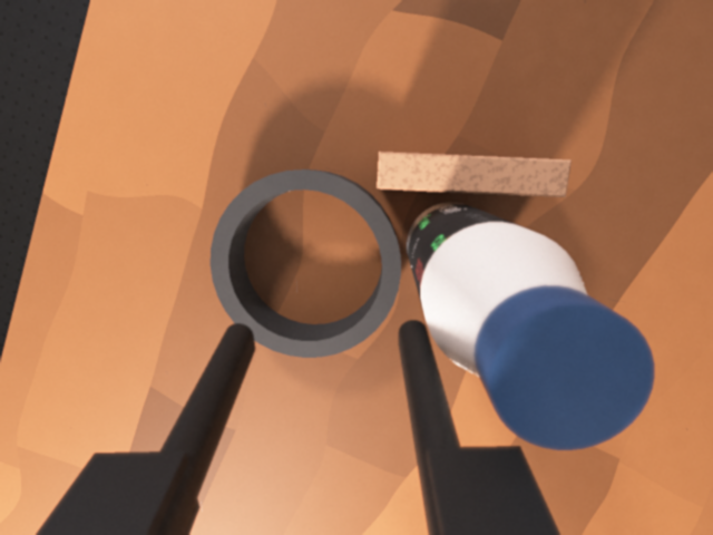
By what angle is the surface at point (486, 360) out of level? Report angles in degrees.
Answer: 89°
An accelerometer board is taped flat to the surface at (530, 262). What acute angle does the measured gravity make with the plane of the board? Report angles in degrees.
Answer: 18°
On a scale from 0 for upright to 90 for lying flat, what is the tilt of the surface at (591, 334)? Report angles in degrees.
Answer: 90°
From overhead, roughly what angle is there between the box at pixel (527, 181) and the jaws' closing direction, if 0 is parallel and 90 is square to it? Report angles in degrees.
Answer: 4°
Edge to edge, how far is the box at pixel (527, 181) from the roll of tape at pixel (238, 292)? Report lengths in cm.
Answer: 0.6 centimetres
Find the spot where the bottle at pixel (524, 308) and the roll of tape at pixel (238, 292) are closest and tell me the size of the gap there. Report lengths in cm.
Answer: 0.4 centimetres
